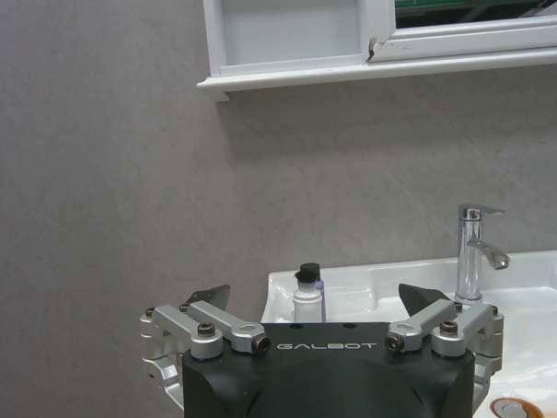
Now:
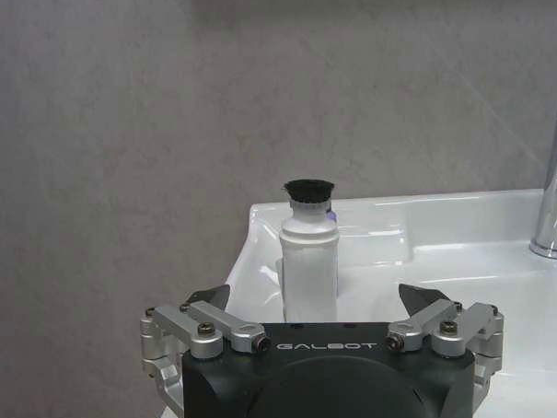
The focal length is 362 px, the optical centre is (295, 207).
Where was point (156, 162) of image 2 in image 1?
[205, 246]
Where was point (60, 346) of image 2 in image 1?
[128, 380]
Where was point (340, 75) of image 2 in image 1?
[325, 188]
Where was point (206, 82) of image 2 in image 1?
[239, 195]
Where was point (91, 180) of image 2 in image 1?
[160, 259]
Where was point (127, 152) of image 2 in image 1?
[185, 240]
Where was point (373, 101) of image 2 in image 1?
[347, 204]
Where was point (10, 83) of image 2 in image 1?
[112, 198]
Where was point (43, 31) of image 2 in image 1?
[136, 166]
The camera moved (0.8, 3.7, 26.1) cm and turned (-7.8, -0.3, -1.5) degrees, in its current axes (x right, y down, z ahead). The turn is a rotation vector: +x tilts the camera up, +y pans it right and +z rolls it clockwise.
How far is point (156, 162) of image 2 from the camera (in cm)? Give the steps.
Match in image 1: (205, 246)
Lens distortion: small
Corrected for the turn = (205, 246) rotated by (7.8, 0.3, 1.5) degrees = (207, 194)
Parallax in x = 207 - 156 = 51 px
Pixels from centre = 207 - 295 = -88 px
Depth = (focal length * move right - pixels from centre * move ahead) / parallax = (362 * 0.8 - (-88) * 26.1) / 51 = (289.6 - (-2296.8)) / 51 = 2586.4 / 51 = 50.7 cm
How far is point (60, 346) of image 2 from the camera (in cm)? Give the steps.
Match in image 1: (128, 380)
Lens distortion: small
Corrected for the turn = (128, 380) rotated by (7.8, 0.3, 1.5) degrees = (135, 318)
Parallax in x = 135 - 60 = 75 px
Pixels from centre = 135 - 295 = -160 px
Depth = (focal length * move right - pixels from centre * move ahead) / parallax = (362 * 0.8 - (-160) * 26.1) / 75 = (289.6 - (-4176)) / 75 = 4465.6 / 75 = 59.5 cm
